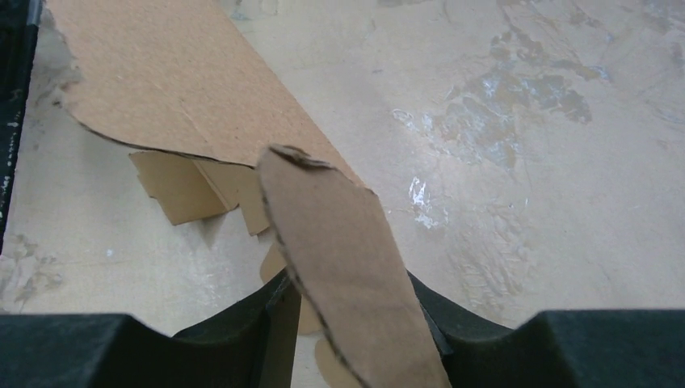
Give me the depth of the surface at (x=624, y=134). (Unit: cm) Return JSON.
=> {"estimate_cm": 29.0}
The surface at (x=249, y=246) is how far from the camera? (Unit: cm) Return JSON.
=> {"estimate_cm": 27.9}
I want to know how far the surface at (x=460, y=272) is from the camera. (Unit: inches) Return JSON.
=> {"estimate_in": 10.0}
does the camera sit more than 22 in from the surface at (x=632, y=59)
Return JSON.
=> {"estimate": false}
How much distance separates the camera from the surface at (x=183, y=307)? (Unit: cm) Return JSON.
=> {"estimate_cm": 26.3}
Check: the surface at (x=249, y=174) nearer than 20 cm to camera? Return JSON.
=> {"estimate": false}
